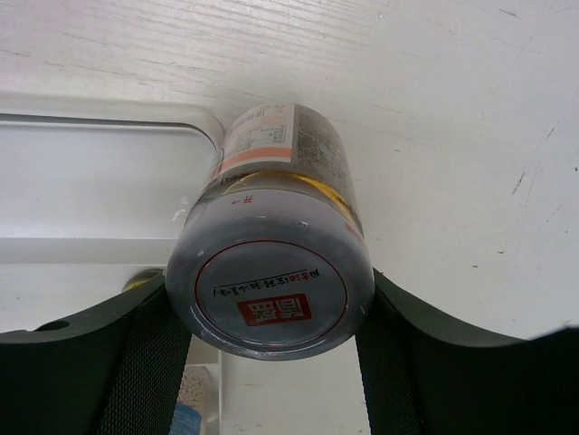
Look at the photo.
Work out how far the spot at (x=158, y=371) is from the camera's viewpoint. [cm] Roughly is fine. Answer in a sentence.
Along the camera's viewing axis, the spot at (x=158, y=371) is 10 cm out.

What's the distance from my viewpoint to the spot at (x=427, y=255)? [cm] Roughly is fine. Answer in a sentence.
Looking through the camera, the spot at (x=427, y=255) is about 27 cm away.

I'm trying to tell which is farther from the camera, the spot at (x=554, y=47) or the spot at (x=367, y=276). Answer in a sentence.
Of the two, the spot at (x=554, y=47) and the spot at (x=367, y=276), the farther is the spot at (x=554, y=47).

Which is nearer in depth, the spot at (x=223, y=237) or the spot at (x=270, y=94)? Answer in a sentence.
Out of the spot at (x=223, y=237) and the spot at (x=270, y=94), closest to the camera is the spot at (x=223, y=237).

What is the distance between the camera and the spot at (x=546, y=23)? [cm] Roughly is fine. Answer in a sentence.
The estimated depth of the spot at (x=546, y=23) from the camera is 21 cm.

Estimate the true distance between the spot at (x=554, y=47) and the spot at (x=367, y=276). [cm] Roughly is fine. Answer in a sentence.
The spot at (x=367, y=276) lies at a distance from the spot at (x=554, y=47) of about 22 cm.

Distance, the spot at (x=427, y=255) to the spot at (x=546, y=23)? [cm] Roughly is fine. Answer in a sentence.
A straight line from the spot at (x=427, y=255) to the spot at (x=546, y=23) would be 16 cm long.

